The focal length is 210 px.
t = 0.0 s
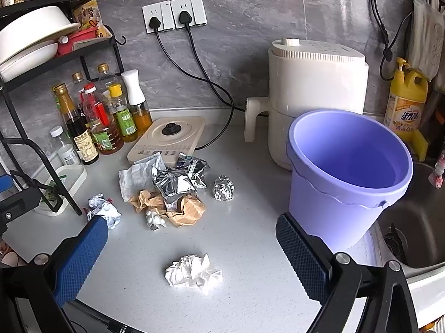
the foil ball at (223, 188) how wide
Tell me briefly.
Close to 42 mm.
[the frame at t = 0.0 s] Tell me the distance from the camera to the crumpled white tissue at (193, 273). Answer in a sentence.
It's 278 mm away.
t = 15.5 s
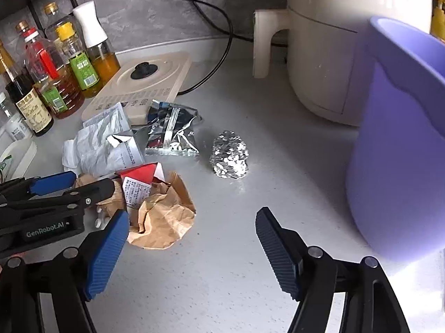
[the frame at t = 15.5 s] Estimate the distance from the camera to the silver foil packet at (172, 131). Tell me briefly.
249 mm, roughly.
